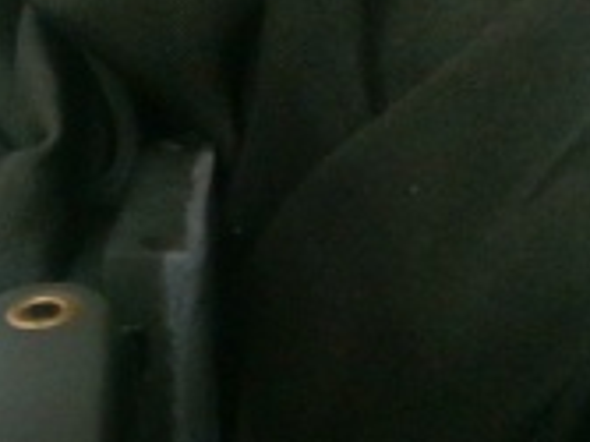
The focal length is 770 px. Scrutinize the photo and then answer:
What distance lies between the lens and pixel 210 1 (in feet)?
0.281

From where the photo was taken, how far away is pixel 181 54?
8.8 cm

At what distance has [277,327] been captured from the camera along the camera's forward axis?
0.291 feet

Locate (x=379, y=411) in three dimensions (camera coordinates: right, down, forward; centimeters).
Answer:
(1.0, 2.2, 8.5)

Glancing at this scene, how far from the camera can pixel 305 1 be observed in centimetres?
8.6

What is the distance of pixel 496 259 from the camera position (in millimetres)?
80

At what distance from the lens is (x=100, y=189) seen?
0.097 meters

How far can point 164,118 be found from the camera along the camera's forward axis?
94 millimetres

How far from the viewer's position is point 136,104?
0.094m

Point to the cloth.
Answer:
[429,111]
